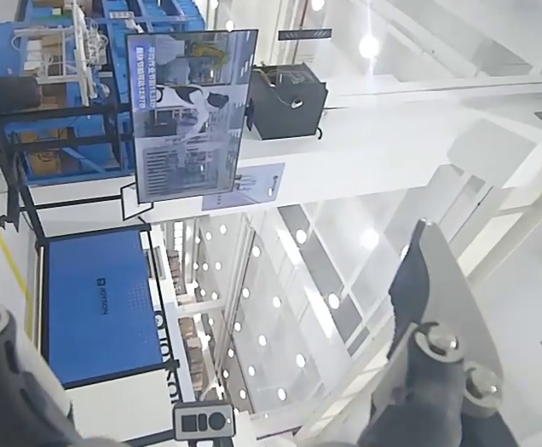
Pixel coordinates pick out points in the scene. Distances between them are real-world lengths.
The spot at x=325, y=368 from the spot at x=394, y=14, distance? I get 4.76 m.
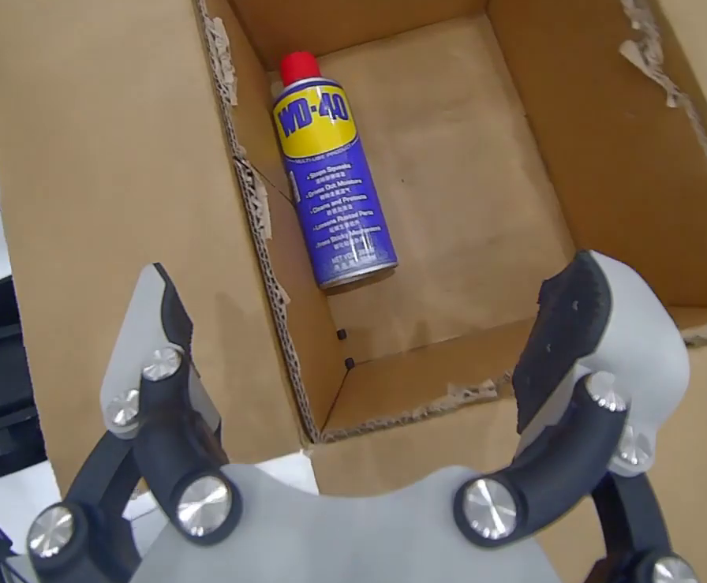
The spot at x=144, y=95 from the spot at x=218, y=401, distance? I get 0.16 m.
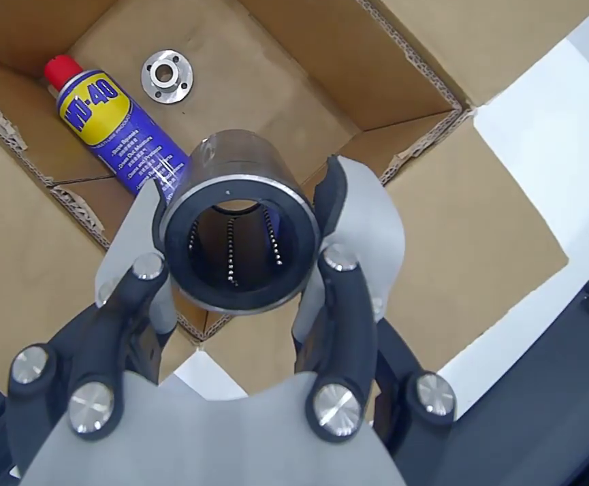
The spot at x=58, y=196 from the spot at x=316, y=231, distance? I get 0.18 m.
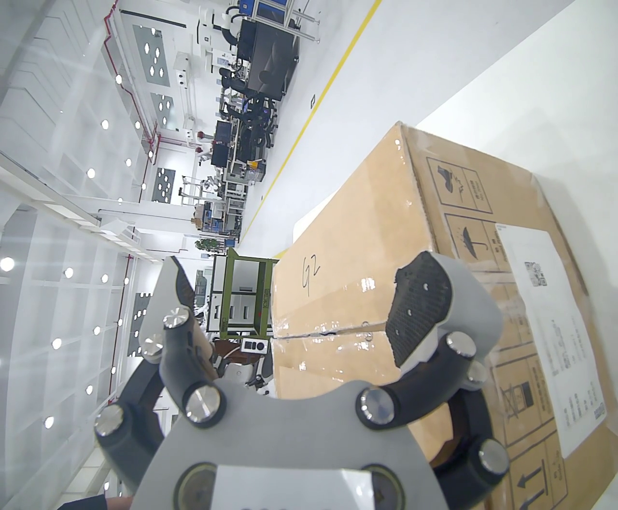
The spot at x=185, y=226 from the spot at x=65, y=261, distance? I get 2.39 m.
